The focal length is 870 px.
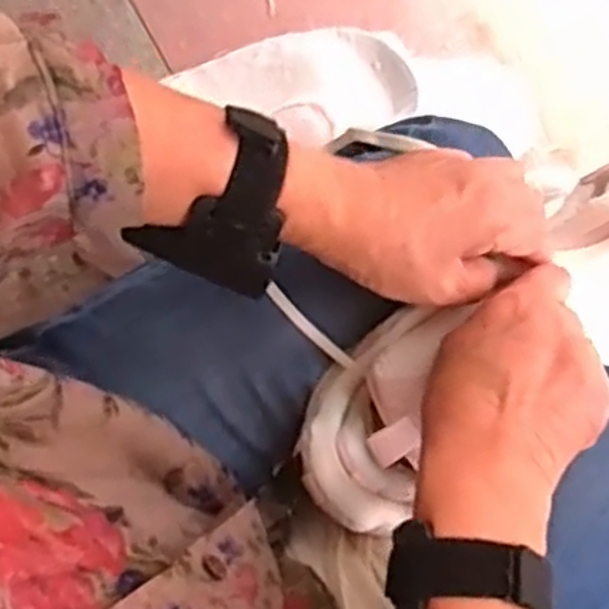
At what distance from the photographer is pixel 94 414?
1.244 ft

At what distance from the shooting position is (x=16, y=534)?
0.292 metres

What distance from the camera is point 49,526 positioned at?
30.9cm

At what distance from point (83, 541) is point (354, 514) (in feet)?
0.506

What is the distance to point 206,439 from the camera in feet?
1.501

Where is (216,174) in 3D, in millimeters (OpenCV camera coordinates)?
(-32, -49, 330)

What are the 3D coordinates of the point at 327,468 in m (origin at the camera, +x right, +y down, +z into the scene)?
(0.013, 0.081, 0.443)

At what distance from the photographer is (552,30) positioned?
3.151 feet

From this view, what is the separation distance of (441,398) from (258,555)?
0.369 feet

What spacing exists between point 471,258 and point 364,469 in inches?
5.26

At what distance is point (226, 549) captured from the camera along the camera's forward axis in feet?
1.296

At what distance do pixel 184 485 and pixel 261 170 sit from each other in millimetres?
181

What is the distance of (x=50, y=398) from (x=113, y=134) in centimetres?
10.7

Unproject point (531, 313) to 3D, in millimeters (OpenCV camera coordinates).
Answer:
(99, 4, 370)

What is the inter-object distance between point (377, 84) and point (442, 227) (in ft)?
1.201

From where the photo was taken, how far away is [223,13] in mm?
1016

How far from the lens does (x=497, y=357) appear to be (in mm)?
365

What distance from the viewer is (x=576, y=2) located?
0.943 metres
